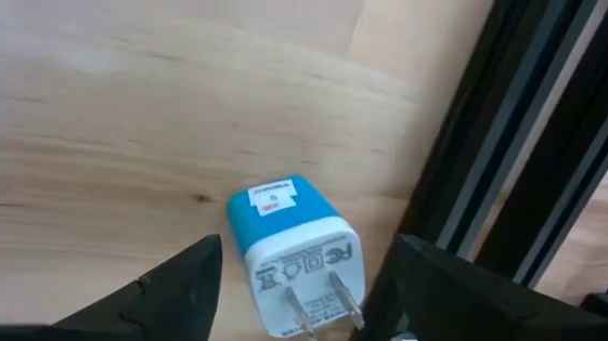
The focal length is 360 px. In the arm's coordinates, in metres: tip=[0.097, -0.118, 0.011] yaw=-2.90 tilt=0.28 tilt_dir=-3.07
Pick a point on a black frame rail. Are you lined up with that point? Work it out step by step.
Black frame rail: at (533, 27)
Where the gripper would land: (316, 253)
Gap right in the picture: about 0.075 m
Gap up in the picture: about 0.065 m
Picture right, in the arm's axes = (cos(yaw), sin(yaw)) = (cos(-2.90), sin(-2.90)) = (-0.971, -0.239)
Picture up, in the arm's axes = (-sin(yaw), cos(yaw)) = (0.239, -0.971)
Move = gap right * picture right + gap up * picture up = 0.075 * (-0.971, -0.239) + 0.065 * (0.239, -0.971) = (-0.057, -0.081) m
Goal = tip + move = (0.097, -0.118) + (-0.057, -0.081) = (0.040, -0.199) m
Length of the move = sqrt((-0.057)^2 + (-0.081)^2) = 0.099 m
Lined up (within 0.02 m)? 0.099 >= 0.02, so no
